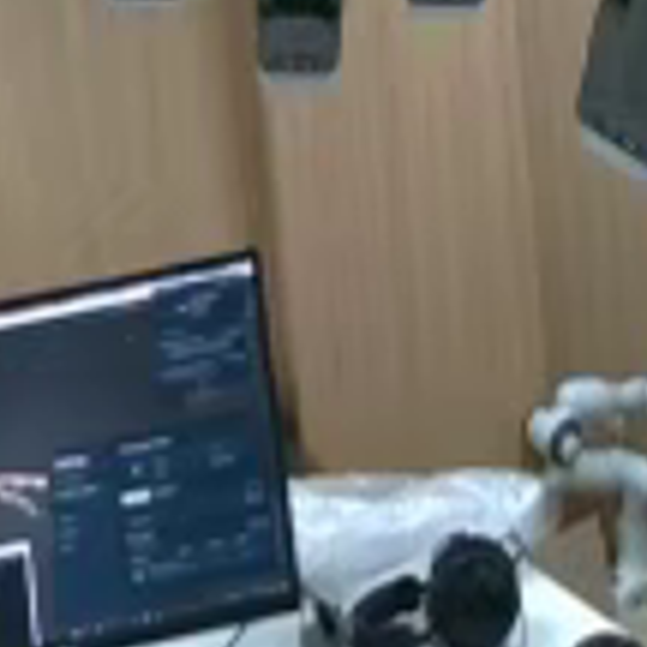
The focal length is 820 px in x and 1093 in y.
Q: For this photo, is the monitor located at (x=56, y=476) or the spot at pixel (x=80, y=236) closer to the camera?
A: The monitor located at (x=56, y=476) is nearer the lens.
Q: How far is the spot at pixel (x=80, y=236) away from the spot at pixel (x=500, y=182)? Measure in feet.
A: I get 4.4 ft.
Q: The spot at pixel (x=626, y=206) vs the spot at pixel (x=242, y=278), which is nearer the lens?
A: The spot at pixel (x=242, y=278) sits closer.
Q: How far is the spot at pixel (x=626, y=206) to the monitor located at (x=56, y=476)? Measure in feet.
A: It's about 8.7 ft.
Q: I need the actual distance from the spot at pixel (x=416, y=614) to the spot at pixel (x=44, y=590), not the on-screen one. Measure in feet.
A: Estimated: 1.5 ft.
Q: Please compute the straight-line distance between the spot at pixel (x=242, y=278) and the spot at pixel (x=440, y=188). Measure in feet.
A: Around 5.5 ft, point to point.
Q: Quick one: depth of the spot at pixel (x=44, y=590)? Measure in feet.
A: Approximately 3.1 ft.
